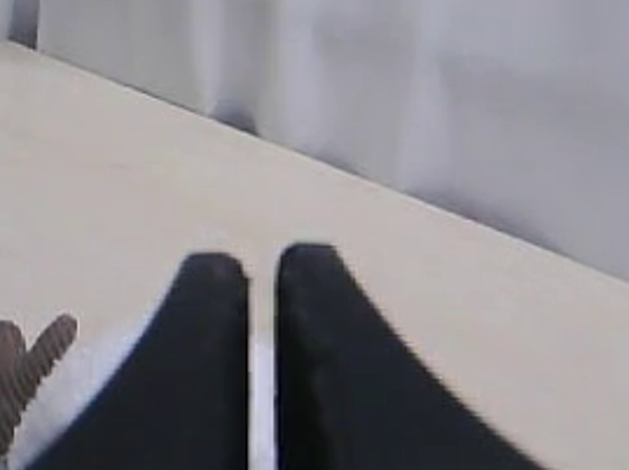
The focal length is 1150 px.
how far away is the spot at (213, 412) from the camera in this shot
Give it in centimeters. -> 8.5 cm.
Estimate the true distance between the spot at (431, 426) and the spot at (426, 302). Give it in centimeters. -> 67.7 cm.
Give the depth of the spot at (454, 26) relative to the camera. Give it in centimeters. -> 80.1 cm.
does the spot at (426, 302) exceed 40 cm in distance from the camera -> Yes.
